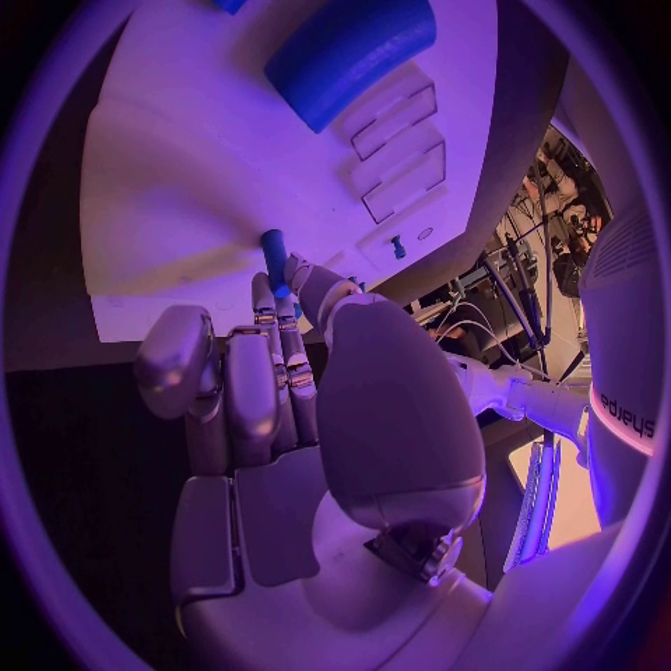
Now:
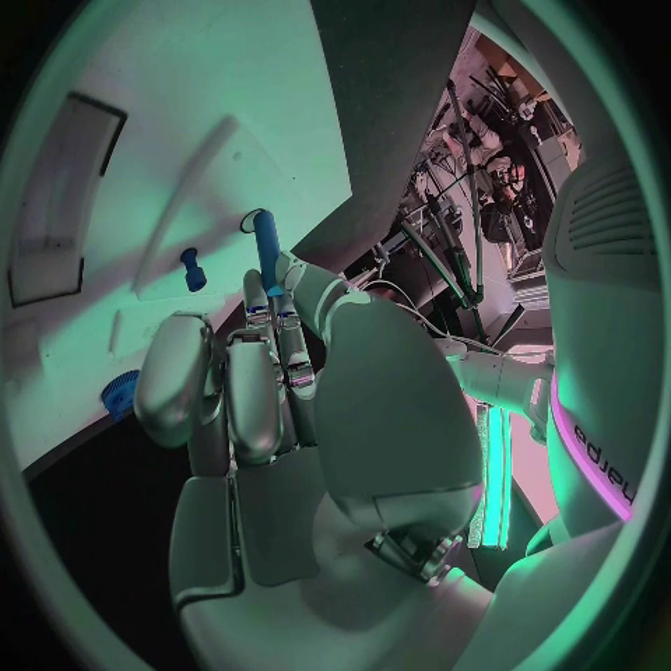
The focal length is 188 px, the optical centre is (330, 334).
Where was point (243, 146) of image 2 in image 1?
[444, 196]
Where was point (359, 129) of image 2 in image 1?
[481, 195]
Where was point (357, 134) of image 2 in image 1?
[479, 198]
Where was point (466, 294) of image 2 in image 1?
[535, 334]
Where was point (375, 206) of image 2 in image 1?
[472, 242]
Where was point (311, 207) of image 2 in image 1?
[445, 234]
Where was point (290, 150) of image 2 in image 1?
[453, 202]
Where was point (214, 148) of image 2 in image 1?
[436, 194]
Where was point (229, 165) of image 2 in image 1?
[436, 203]
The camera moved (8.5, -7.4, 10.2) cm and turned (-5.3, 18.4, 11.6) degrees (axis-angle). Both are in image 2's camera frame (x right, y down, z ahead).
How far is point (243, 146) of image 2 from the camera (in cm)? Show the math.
Match in image 1: (444, 196)
Lens distortion: too large to triangulate
Depth ≈ 7.2 cm
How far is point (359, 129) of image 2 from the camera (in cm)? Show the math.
Match in image 1: (481, 195)
Lens distortion: too large to triangulate
Depth ≈ 11.6 cm
